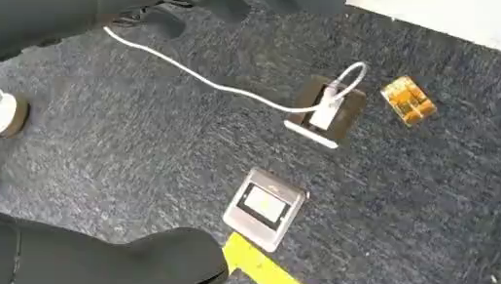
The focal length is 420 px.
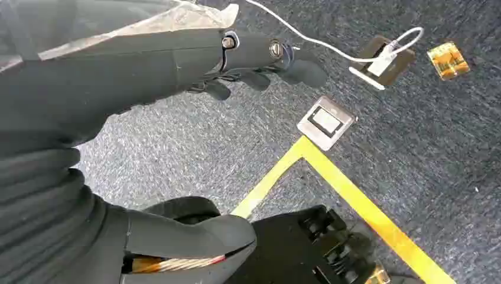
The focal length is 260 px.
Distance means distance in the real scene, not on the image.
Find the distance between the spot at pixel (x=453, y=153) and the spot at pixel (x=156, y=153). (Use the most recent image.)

roughly 0.822m

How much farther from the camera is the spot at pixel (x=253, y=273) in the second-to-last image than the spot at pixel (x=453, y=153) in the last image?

0.161m

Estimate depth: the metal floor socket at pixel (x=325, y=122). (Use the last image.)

roughly 0.614m

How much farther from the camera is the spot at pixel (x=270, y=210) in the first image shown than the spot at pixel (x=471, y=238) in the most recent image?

0.218m

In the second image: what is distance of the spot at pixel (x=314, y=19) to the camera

roughly 0.685m

